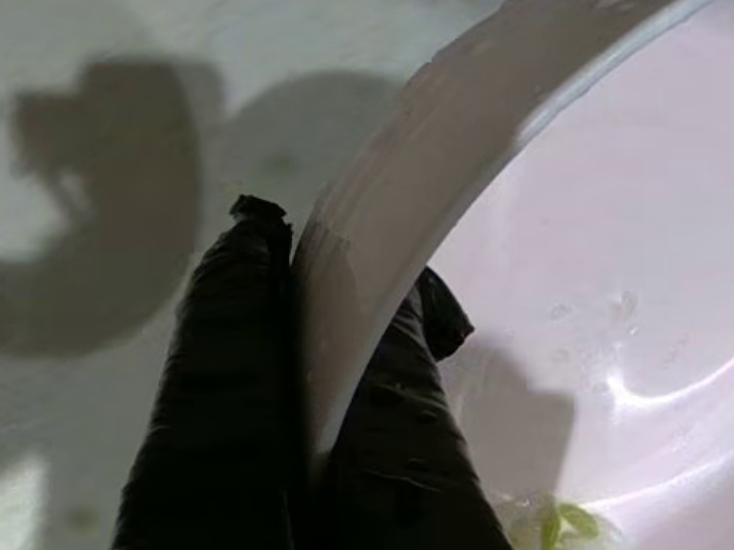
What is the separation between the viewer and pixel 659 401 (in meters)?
0.18

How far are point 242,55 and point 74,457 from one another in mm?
148

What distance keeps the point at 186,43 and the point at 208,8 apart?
1.6 centimetres

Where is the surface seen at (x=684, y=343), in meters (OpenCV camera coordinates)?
(0.054, 0.012, 0.179)

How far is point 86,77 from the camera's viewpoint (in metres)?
0.31

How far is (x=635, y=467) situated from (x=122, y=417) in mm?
164

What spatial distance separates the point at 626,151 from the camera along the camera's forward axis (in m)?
0.16

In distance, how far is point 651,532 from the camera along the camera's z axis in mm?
185

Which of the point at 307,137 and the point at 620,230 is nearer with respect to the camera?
the point at 620,230

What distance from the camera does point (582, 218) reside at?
0.536ft

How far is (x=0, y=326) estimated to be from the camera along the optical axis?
28.0 cm

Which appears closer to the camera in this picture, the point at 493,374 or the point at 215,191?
the point at 493,374

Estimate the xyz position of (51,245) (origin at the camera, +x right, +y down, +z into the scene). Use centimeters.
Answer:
(-9.9, -1.0, 29.2)

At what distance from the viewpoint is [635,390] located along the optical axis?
180 mm

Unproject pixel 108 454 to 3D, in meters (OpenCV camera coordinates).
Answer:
(-0.080, 0.056, 0.288)

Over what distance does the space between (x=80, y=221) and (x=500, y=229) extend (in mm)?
176

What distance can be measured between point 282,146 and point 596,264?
18.3 centimetres

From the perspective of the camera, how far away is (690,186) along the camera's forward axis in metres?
0.17

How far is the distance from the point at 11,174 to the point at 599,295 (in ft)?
0.64

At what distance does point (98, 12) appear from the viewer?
31.5 centimetres

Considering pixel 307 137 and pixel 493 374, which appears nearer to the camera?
pixel 493 374
